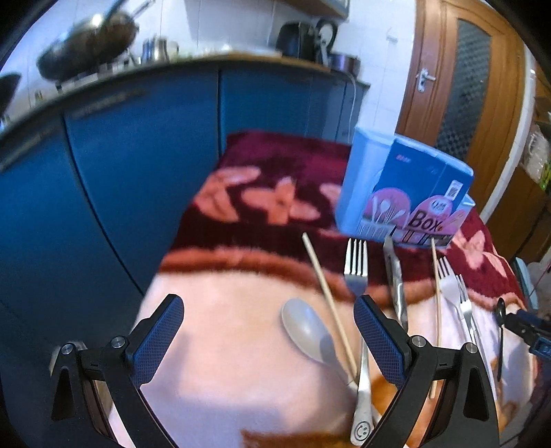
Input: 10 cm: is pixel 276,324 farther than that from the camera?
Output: yes
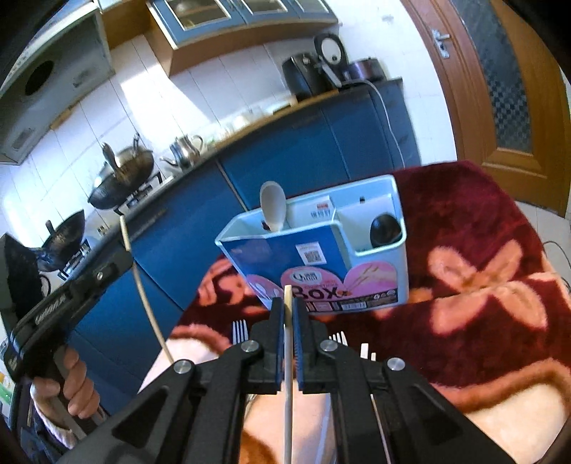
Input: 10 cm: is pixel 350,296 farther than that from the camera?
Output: yes
